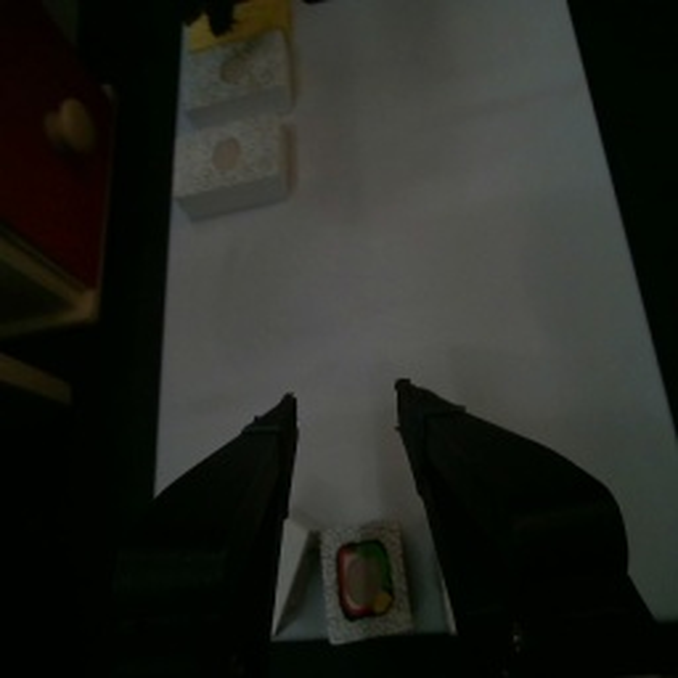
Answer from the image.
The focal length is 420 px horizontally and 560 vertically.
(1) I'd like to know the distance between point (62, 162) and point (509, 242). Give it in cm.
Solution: 26.7 centimetres
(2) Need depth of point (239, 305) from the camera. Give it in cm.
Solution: 27.6 centimetres
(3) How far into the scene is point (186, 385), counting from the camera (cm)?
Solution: 26.9 centimetres
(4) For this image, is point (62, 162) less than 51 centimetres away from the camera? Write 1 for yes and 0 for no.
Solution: 1
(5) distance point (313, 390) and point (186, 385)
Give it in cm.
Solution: 8.6 centimetres
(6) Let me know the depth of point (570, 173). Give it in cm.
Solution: 25.2 centimetres
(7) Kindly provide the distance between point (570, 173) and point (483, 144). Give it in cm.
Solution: 5.4 centimetres
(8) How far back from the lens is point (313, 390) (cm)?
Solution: 25.1 centimetres
